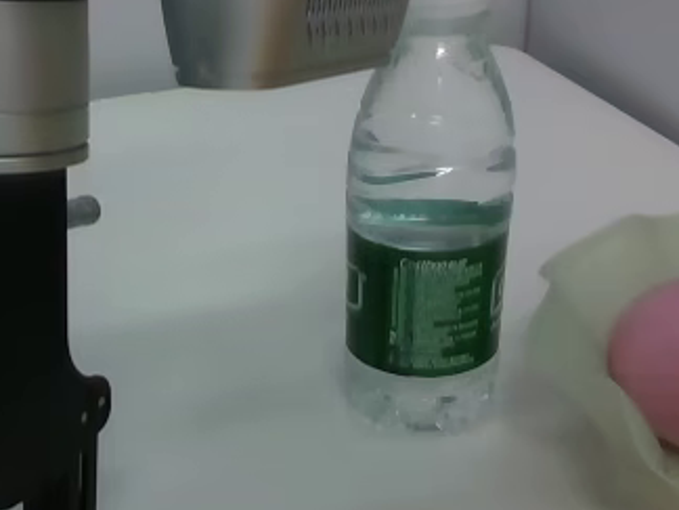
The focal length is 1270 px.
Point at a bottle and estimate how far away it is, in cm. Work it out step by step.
Location: (432, 141)
Edges: (348, 188), (512, 190)
Apparent span = √((512 - 348)² + (190 - 188)²) = 164 px
Real span ≈ 5.8 cm
Distance = focal length · real span / apparent span = 1270 · 5.8 / 164 = 44.9 cm
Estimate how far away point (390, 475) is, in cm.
48.4
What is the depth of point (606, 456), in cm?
48.8
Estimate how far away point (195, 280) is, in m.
0.629
